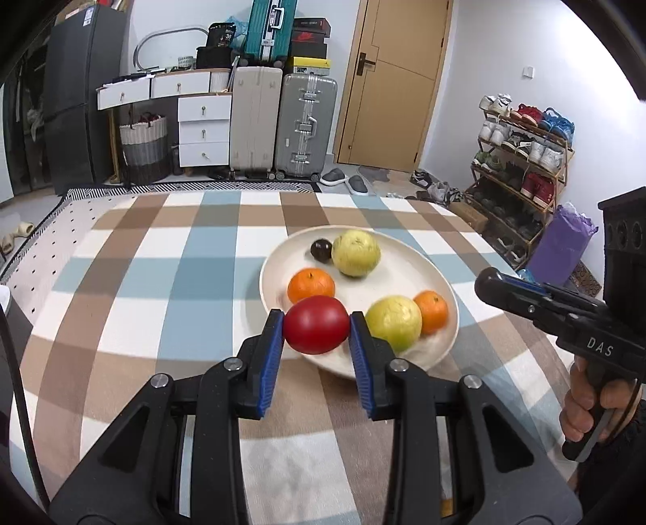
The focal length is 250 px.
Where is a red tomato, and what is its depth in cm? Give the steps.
Position in the image: (317, 323)
Endpoints: (288, 343), (343, 306)
Size in pixels = √((343 − 288)² + (343 − 306)²) = 66 px
Real size ≈ 3.1 cm
Depth = focal length × real size / size in pixels = 250 × 3.1 / 66 = 11.7 cm
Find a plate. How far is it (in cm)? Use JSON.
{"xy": [402, 272], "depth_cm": 28.9}
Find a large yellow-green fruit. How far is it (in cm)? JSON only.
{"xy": [393, 320], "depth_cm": 17.5}
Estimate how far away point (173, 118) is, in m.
1.447
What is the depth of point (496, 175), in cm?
132.8
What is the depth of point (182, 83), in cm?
117.5
